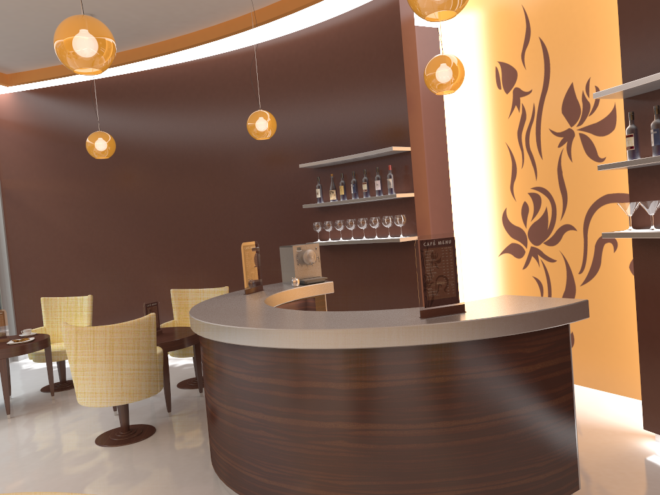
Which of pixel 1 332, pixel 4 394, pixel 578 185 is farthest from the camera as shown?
pixel 1 332

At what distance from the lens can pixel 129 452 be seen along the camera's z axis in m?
4.35

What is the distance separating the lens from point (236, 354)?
319cm

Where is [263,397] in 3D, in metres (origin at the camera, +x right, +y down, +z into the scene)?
(-0.35, 0.81, 3.07)

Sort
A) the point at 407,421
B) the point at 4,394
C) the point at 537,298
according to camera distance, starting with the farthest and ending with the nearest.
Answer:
the point at 4,394 > the point at 537,298 > the point at 407,421

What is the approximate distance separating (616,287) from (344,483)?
2.98 meters

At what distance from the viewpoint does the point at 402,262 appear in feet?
18.9

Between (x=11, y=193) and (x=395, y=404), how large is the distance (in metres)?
7.35

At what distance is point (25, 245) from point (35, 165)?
3.75 feet

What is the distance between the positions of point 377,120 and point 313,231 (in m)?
1.49

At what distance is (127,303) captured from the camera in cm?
779

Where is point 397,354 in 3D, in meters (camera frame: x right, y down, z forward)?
(0.33, 0.52, 2.77)

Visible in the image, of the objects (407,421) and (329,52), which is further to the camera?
(329,52)

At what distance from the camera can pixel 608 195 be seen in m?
4.62

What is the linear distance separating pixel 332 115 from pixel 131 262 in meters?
3.51

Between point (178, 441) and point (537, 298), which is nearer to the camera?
point (537, 298)

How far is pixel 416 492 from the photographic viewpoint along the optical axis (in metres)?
2.80

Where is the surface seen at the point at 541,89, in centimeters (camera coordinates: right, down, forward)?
(188, -141, 508)

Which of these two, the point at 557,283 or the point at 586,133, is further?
the point at 557,283

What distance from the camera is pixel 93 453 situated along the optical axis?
4.40 m

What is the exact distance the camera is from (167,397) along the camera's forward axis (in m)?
5.11

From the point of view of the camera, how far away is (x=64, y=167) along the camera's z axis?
311 inches

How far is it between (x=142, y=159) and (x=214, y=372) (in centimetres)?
490
